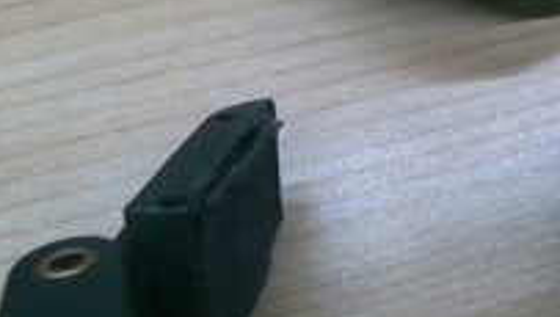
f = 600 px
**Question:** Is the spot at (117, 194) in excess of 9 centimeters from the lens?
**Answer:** Yes.

